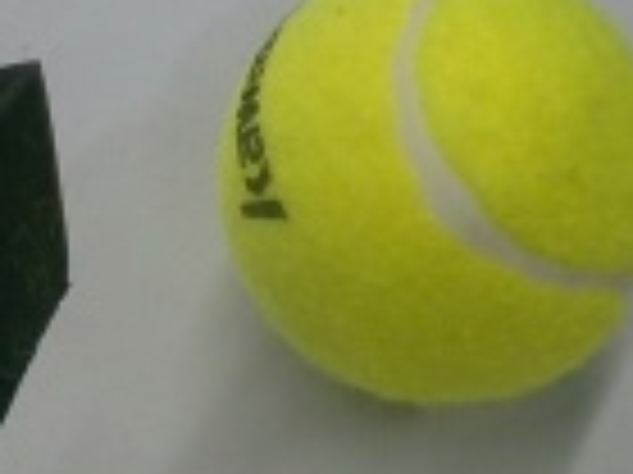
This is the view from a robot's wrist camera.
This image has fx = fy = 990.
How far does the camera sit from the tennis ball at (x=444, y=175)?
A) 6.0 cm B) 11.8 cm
B
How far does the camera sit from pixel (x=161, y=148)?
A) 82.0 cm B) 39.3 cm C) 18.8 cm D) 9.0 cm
C
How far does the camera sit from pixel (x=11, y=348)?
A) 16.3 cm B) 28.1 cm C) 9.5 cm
C
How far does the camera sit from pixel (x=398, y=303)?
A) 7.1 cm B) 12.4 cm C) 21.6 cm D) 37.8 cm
B
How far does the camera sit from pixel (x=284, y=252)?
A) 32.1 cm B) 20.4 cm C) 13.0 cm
C
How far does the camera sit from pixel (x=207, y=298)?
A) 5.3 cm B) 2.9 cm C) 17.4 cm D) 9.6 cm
C
